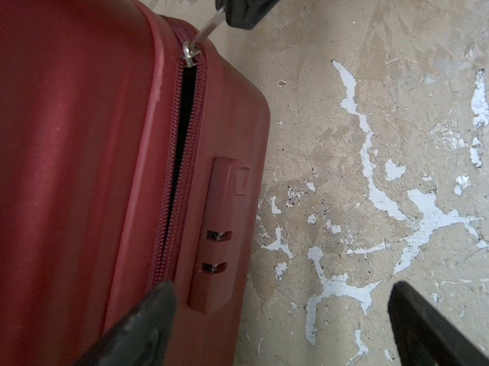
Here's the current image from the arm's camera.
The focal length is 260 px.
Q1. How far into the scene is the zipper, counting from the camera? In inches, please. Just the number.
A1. 5.4

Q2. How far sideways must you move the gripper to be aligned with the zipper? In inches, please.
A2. left 1.9

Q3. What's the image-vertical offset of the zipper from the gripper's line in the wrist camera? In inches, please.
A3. up 2.3

